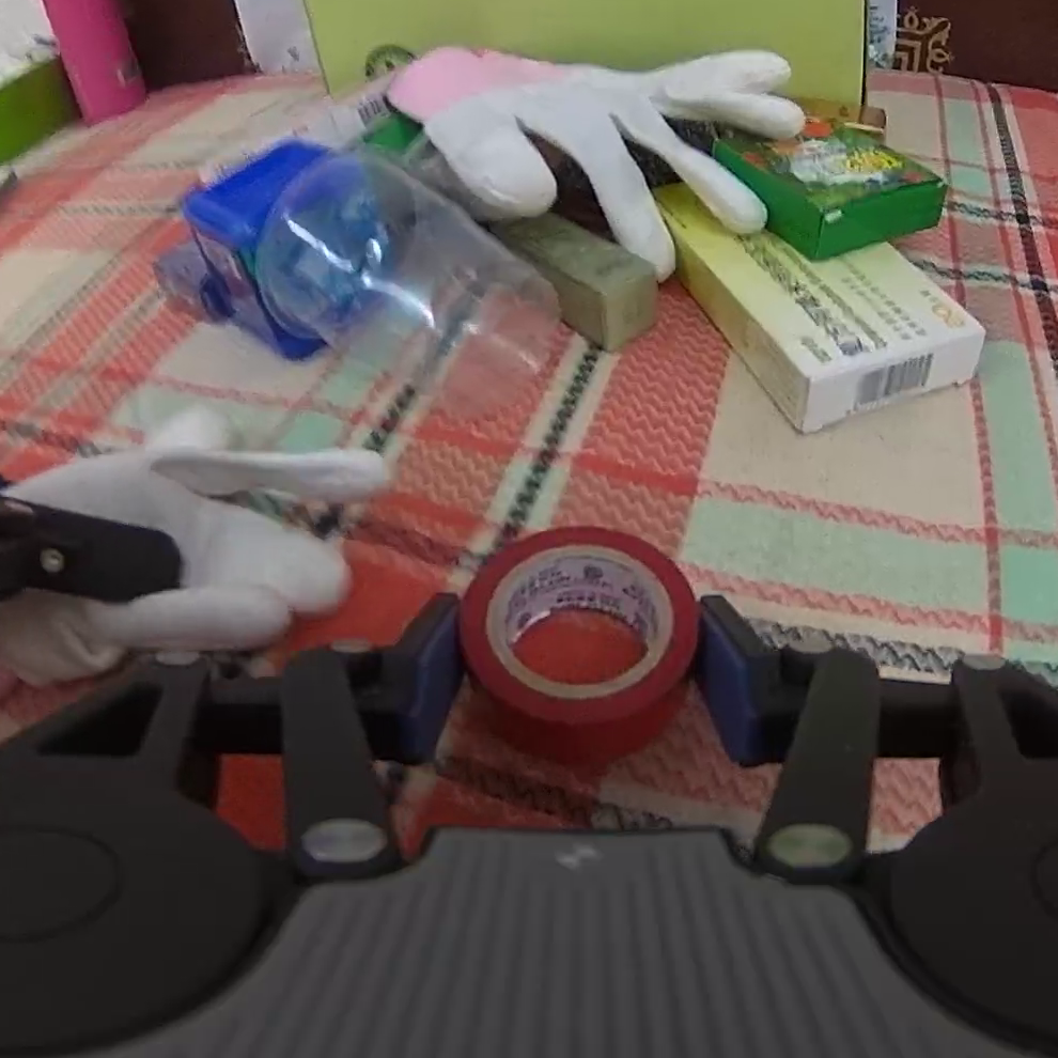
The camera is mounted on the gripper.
1. Would an on-camera flash light the glove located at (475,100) less strongly than the red tape roll?
Yes
2. Turn the image upside down: which of the glove or the red tape roll would now appear lower?
The glove
